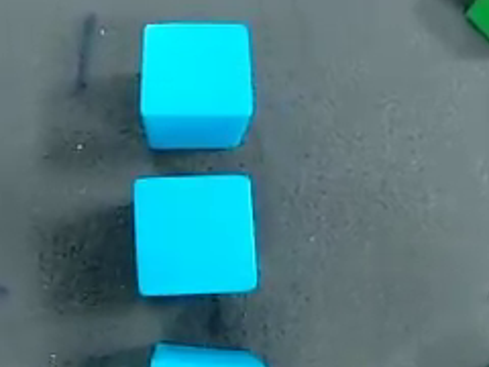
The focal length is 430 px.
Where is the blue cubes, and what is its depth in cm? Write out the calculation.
Position in the image: (198, 235)
Edge pixels: (134, 238), (254, 231)
Span in the image = √((254 − 134)² + (238 − 231)²) = 120 px
True span ≈ 3.0 cm
Distance = focal length × true span ÷ span in the image = 430 × 3.0 ÷ 120 = 10.8 cm
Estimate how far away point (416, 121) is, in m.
0.14
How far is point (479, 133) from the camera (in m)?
0.15
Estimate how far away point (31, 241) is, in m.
0.13
